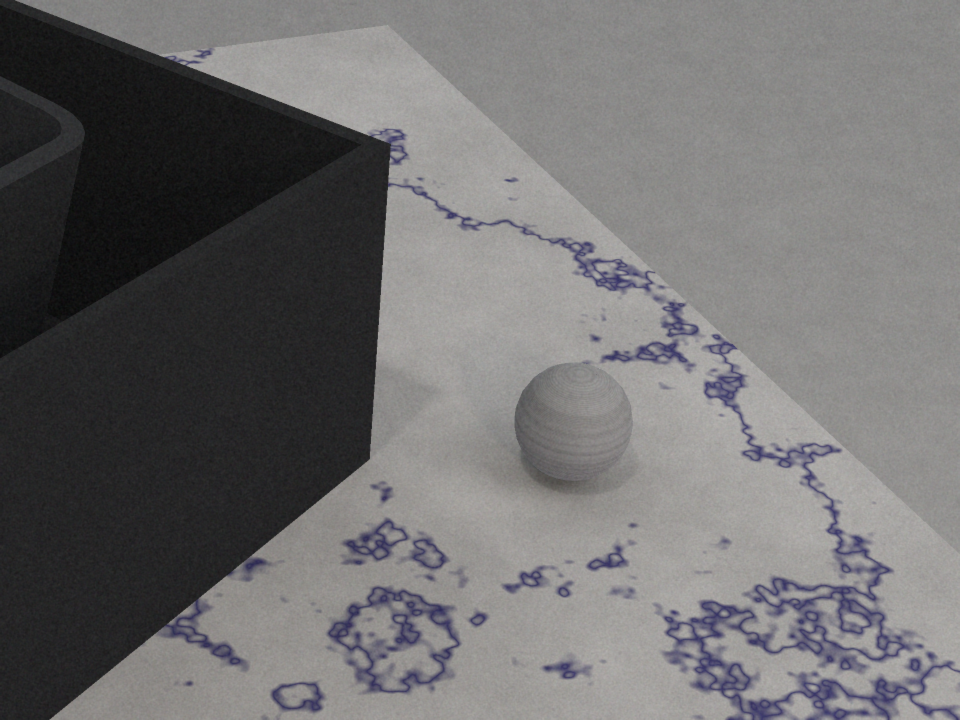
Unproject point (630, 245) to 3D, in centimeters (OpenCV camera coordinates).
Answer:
(19.6, -14.9, 234.6)

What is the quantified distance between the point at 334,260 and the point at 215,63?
1.131 ft

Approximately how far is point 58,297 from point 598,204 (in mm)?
1813

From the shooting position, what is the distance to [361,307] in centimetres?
56.7

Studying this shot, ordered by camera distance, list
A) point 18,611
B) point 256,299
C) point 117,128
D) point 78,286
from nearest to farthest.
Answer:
1. point 18,611
2. point 256,299
3. point 117,128
4. point 78,286

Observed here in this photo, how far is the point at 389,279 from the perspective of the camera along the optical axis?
2.326ft

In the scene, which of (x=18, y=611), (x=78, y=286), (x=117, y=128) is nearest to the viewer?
(x=18, y=611)

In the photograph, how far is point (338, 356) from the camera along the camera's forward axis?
0.57 meters

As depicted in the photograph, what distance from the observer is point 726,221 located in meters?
2.42

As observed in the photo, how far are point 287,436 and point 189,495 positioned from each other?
4.7 centimetres

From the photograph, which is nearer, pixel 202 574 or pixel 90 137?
pixel 202 574

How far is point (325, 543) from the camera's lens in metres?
0.57

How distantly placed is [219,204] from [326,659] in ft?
0.51

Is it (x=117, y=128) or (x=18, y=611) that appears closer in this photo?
(x=18, y=611)

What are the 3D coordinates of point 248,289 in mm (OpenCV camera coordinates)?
(-65, -20, 506)

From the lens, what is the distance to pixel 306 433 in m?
0.57

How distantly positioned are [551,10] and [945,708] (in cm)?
252.5

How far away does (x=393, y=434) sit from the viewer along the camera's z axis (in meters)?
0.62

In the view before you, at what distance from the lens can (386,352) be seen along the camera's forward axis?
66.6cm

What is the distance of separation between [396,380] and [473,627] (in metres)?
0.13

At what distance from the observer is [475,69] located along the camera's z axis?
275.2cm

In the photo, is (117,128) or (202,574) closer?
(202,574)

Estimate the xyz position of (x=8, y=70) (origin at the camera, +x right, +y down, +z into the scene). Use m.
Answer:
(-0.161, -0.099, 0.615)
